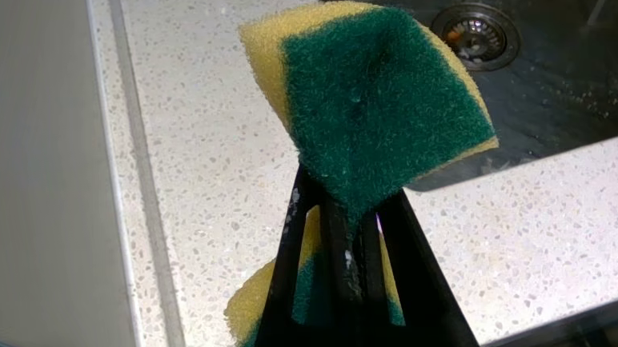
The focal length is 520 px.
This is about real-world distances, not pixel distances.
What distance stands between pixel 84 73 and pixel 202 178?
96 millimetres

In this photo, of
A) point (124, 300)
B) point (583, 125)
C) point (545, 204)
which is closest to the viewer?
point (124, 300)

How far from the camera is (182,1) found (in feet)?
1.38

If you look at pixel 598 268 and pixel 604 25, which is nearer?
pixel 598 268

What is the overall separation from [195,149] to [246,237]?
7.5 cm

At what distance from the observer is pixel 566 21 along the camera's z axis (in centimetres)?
71.2

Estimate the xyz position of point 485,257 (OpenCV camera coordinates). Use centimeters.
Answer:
(10.3, 5.0, 31.2)

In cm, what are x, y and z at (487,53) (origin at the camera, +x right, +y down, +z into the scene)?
(22.9, -15.6, 68.8)

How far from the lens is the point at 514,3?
727 mm

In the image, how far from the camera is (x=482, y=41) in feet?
2.29

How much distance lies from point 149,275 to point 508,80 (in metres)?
0.55

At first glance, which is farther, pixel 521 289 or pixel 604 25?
pixel 604 25

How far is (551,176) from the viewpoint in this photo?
1.112 feet

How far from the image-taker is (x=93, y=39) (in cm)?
34.5

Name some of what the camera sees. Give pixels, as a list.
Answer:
- yellow-and-green sponge [373, 100]

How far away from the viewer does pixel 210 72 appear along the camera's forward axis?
1.272ft

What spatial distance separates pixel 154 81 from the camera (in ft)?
1.25

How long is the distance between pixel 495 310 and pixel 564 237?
66 mm
